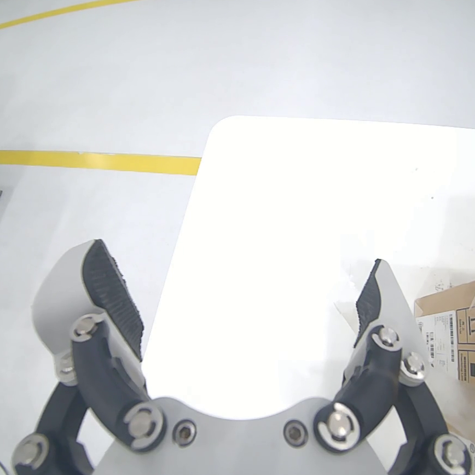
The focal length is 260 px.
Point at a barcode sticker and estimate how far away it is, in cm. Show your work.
Location: (436, 329)
Edge pixels: (436, 314), (438, 368)
Span in the image = √((438 - 436)² + (368 - 314)²) = 54 px
Real span ≈ 5.7 cm
Depth = focal length · real span / span in the image = 260 · 5.7 / 54 = 27.4 cm
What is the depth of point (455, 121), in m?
1.108
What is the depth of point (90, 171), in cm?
132.5
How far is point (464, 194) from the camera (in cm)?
38.8
